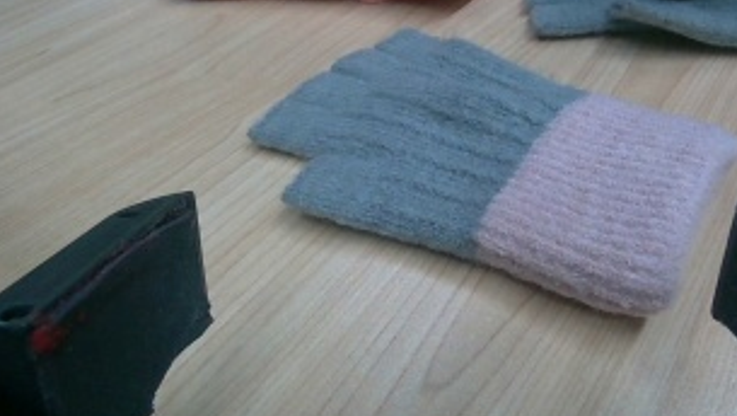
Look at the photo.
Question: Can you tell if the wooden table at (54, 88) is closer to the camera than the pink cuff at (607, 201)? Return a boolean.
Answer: false

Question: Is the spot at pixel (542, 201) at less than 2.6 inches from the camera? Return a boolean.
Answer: false

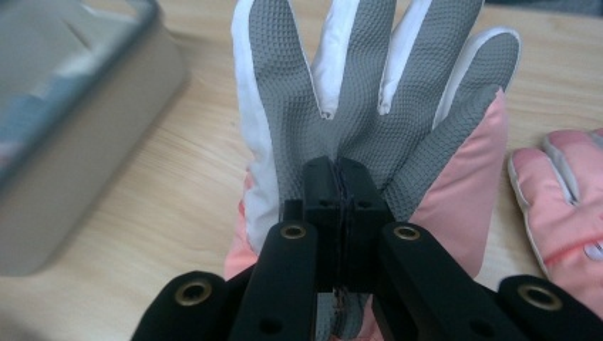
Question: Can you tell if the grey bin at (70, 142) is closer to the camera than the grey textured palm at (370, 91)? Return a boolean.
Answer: false

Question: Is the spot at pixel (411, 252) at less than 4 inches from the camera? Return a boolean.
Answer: true

